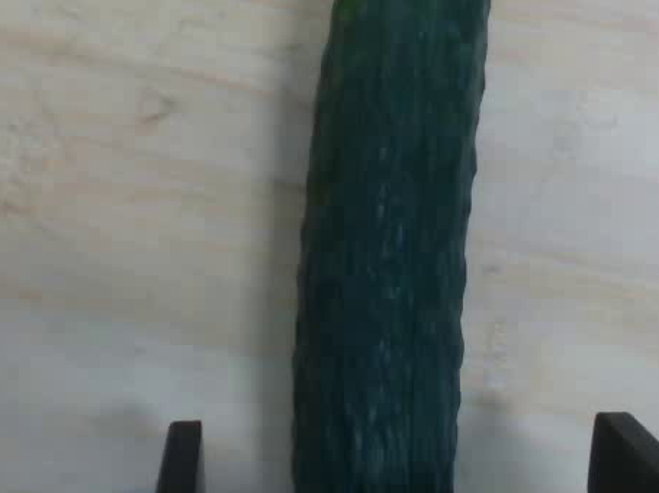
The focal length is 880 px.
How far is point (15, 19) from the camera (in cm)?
23.5
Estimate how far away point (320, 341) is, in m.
0.192
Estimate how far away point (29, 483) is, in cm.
21.2
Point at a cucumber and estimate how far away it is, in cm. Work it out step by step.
Position in the image: (378, 355)
Endpoints: (297, 281), (462, 293)
Size in the image = sqrt((462 - 297)**2 + (293 - 281)**2) = 165 px
Real size ~ 3.7 cm
Depth = focal length * real size / size in the image = 880 * 3.7 / 165 = 19.7 cm
